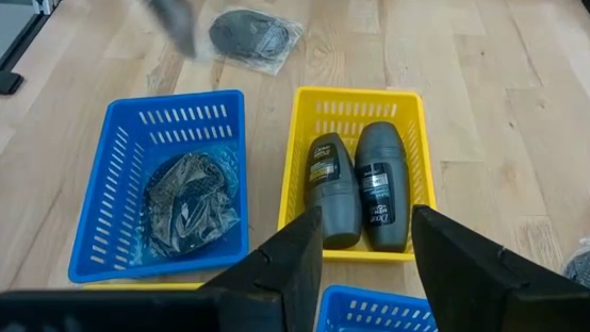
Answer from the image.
Is the yellow basket at [332, 110] at a distance of less than 31 centimetres from the tips of the gripper fingers? (yes/no)
yes
